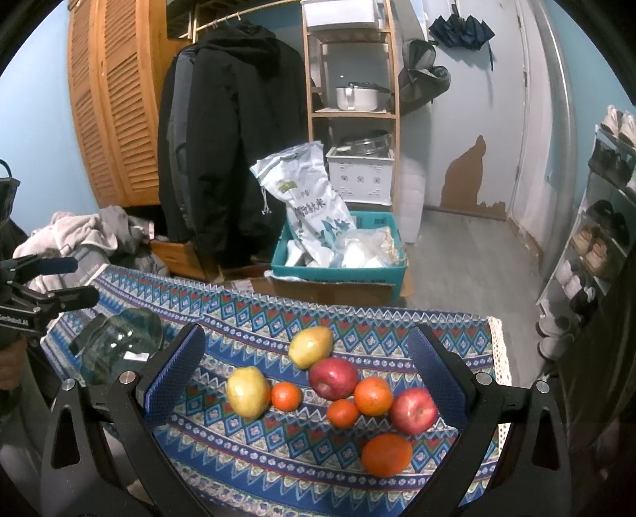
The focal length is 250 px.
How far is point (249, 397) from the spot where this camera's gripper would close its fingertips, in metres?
0.252

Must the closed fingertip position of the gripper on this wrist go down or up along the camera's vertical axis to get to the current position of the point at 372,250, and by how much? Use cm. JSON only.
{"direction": "up", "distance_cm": 5.5}

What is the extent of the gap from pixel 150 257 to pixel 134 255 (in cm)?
9.5

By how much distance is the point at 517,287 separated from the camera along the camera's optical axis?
901mm

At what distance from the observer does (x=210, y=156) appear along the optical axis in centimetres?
62.1

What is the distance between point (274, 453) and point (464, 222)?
1665mm

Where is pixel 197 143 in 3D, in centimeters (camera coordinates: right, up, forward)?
(-31.8, 32.8, 60.2)

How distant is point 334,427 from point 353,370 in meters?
0.099

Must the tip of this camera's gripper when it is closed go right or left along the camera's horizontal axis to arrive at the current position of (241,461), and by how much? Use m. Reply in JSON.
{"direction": "left", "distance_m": 0.097}

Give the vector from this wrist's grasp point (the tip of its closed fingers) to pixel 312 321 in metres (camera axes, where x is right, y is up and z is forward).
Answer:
(0.008, -0.085, 0.323)

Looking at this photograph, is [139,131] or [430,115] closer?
[139,131]

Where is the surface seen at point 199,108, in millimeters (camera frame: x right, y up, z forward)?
(-314, 431, 565)

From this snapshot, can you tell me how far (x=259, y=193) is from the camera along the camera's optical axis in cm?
73.8

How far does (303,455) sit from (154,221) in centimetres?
127.1

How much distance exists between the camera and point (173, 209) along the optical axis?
78.0 cm

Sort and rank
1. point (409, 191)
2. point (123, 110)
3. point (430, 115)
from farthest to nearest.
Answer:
point (409, 191) → point (430, 115) → point (123, 110)

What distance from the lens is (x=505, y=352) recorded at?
317mm

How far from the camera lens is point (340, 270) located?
0.612 m

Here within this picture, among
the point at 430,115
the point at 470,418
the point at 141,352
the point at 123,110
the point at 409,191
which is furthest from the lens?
the point at 409,191

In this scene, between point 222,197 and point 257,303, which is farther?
point 222,197

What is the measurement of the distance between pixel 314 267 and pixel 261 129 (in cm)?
43.1

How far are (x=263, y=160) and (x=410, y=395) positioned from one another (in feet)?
1.979

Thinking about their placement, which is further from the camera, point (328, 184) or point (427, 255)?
point (427, 255)

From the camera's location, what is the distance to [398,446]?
22.8cm

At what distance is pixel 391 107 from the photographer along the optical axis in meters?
0.722

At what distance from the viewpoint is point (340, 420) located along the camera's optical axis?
0.944 feet

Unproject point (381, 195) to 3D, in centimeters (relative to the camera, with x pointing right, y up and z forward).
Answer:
(24.9, 20.8, 78.7)
